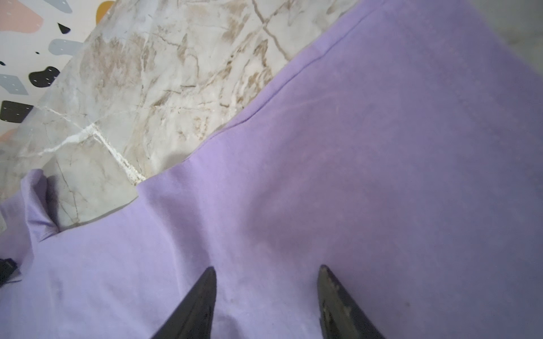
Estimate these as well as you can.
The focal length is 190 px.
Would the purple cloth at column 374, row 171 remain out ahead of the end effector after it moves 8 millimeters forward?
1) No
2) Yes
2) Yes
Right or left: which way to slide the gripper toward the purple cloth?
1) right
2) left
1) right
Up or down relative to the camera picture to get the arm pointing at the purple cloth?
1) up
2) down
1) up
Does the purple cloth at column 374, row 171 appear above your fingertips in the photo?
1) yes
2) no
1) yes
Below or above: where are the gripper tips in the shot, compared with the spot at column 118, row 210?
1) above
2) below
2) below
